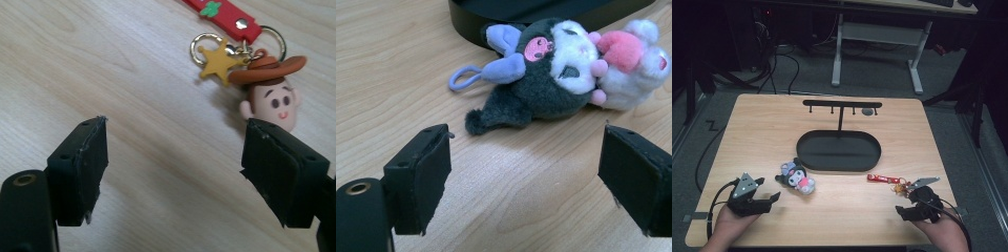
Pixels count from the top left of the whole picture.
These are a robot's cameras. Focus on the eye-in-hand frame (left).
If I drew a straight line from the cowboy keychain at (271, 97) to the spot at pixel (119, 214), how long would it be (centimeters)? 10.7 cm
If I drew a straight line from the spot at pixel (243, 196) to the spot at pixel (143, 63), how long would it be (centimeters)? 10.3 cm
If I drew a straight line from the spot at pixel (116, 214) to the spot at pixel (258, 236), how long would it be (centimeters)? 8.5 cm
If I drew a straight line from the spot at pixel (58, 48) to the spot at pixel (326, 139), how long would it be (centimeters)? 18.2 cm
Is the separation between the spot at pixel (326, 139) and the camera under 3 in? no
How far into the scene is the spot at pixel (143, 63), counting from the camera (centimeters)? 14.9 cm
